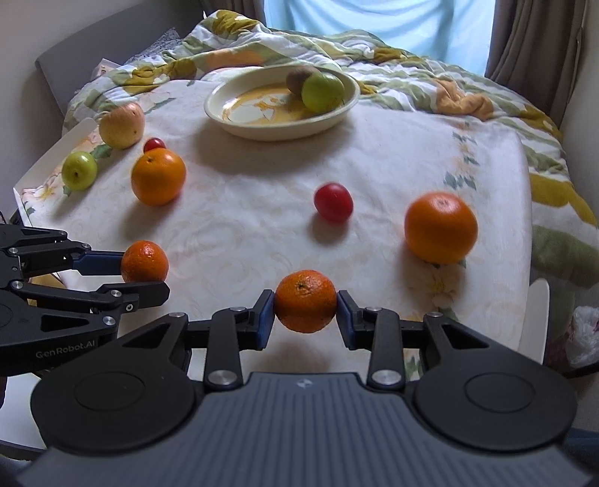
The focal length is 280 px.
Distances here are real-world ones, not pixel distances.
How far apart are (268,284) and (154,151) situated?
0.546ft

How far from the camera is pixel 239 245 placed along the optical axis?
0.714 feet

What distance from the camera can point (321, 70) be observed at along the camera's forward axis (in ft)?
1.18

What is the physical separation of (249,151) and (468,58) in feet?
4.68

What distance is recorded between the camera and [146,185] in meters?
0.22

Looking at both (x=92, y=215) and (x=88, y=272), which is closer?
(x=88, y=272)

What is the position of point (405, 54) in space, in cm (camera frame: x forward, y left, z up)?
(97.0, -44.1, 76.0)

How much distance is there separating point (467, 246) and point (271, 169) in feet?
0.63

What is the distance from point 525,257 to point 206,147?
34.7 cm

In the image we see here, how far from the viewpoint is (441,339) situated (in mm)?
70

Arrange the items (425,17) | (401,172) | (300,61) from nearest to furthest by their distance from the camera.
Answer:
1. (401,172)
2. (300,61)
3. (425,17)

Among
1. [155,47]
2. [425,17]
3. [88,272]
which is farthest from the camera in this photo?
[155,47]

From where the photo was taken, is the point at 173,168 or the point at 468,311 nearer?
the point at 468,311

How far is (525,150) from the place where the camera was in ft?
1.81

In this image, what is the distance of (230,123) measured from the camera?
0.890 ft

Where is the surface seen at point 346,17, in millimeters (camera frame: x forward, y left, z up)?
(1189, -238, 1167)

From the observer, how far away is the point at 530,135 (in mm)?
595

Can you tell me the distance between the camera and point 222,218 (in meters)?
0.23

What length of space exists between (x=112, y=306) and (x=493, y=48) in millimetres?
1510

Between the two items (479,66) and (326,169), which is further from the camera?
(479,66)

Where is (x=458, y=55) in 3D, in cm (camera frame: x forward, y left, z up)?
(106.1, -80.1, 90.3)

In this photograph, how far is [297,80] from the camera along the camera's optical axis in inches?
12.98

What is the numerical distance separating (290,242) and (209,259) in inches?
2.58
